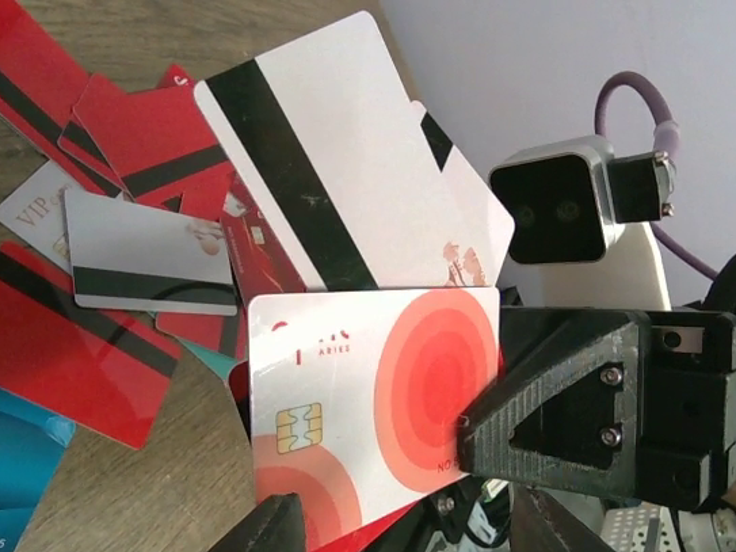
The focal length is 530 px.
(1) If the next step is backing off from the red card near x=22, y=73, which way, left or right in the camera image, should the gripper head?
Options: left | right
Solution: right
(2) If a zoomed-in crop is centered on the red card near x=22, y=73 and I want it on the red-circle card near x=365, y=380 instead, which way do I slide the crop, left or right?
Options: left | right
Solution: right
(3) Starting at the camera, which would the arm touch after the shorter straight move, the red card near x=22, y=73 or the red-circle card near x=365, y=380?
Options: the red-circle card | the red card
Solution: the red-circle card
